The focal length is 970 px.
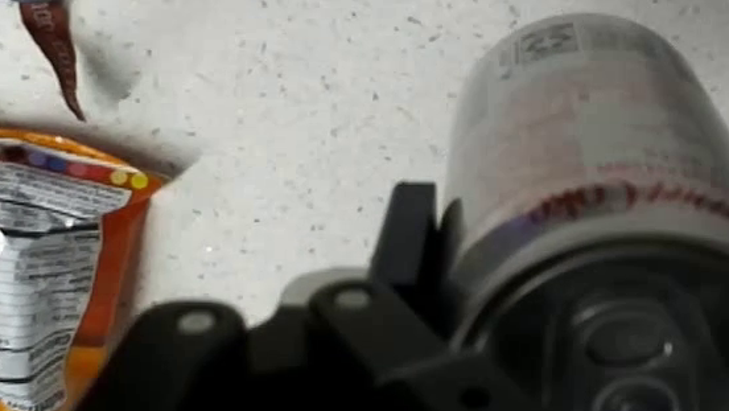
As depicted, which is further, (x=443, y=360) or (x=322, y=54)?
(x=322, y=54)

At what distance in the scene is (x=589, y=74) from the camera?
158mm

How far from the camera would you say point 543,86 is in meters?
0.159

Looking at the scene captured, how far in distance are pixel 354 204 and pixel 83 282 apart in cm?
9.2

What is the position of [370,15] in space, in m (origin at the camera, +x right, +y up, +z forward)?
(0.002, 0.059, 0.299)

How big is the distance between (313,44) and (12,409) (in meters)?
0.157

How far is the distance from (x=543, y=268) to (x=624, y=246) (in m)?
0.010

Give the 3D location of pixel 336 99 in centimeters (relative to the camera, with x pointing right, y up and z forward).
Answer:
(-0.9, 3.5, 31.4)

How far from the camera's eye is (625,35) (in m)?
0.176

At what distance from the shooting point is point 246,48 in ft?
1.002

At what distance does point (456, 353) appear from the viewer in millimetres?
106

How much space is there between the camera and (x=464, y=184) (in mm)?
151

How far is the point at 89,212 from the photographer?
1.024 ft

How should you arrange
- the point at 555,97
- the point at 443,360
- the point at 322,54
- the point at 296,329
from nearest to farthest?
the point at 443,360, the point at 296,329, the point at 555,97, the point at 322,54

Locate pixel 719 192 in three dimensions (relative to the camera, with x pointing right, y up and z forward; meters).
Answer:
(0.047, 0.002, 0.125)

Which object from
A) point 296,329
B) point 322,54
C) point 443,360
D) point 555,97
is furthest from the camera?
point 322,54

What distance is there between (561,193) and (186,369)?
0.170 feet

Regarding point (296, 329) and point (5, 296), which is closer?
point (296, 329)

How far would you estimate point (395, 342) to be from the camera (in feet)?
0.375

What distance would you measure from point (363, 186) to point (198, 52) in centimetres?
7.1

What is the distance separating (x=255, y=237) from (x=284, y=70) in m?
0.065

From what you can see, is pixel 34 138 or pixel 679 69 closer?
pixel 679 69

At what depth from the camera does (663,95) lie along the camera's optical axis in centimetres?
15.2
